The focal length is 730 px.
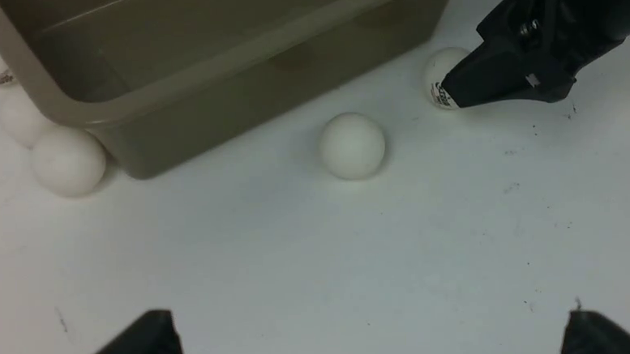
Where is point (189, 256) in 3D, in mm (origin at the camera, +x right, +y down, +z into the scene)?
(-70, 45, 415)

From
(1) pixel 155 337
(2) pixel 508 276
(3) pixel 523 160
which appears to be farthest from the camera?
(3) pixel 523 160

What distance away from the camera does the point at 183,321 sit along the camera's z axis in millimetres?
388

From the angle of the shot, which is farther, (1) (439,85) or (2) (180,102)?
(1) (439,85)

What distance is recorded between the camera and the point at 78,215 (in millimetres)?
434

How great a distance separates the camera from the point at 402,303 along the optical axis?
0.395 m

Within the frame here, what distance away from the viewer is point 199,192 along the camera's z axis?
44.4cm

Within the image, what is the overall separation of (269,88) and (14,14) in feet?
0.668

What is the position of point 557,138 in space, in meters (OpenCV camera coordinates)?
(0.160, -0.026, 0.476)

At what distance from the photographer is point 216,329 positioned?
385mm

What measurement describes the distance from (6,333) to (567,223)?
316 millimetres

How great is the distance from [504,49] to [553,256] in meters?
0.123

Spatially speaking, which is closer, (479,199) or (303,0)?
(479,199)

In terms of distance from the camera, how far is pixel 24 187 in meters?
0.448

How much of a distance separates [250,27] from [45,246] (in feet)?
0.708

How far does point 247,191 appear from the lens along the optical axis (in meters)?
0.445

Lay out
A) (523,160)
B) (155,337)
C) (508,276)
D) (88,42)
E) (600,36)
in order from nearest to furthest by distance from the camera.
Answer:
(155,337) → (600,36) → (508,276) → (523,160) → (88,42)

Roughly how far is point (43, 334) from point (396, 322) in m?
0.182

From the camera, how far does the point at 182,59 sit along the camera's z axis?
51.5cm

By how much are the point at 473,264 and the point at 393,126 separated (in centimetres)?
11.5

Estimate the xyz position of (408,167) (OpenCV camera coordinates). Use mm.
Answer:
(59, -6, 458)

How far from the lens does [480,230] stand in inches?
16.78

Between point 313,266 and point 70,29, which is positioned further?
point 70,29
